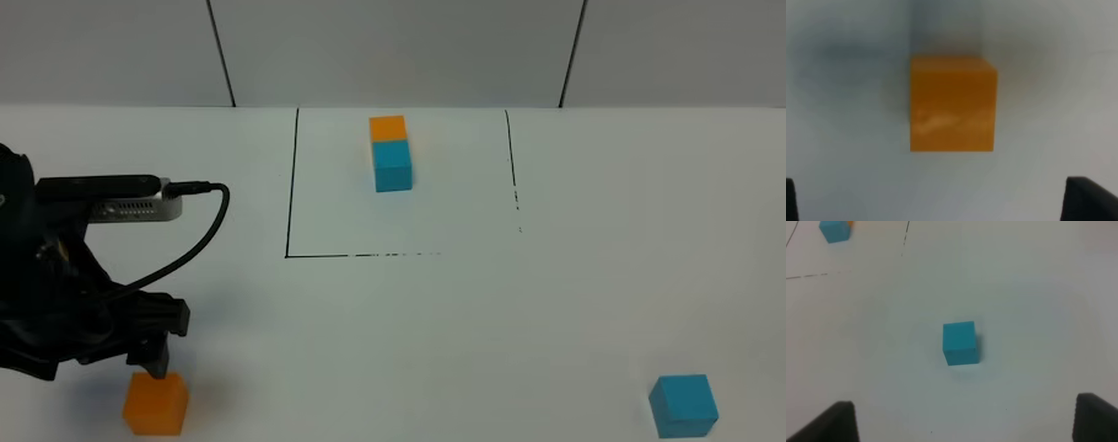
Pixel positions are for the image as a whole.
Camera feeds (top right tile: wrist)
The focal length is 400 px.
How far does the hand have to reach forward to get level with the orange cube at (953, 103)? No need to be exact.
Estimated 0.06 metres.
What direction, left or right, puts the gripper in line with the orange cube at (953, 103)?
From what I can see, right.
